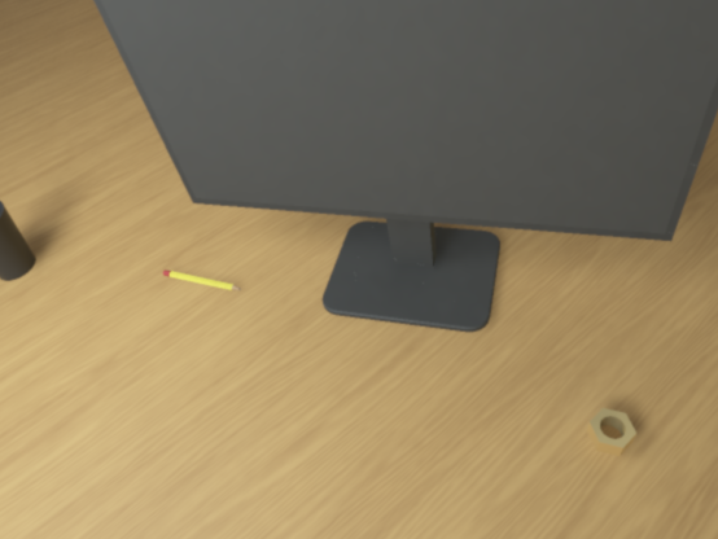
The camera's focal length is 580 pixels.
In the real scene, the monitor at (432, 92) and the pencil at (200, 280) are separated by 0.442 m, point to point.
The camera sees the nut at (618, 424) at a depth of 0.595 m.
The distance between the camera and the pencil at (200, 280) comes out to 0.826 m.
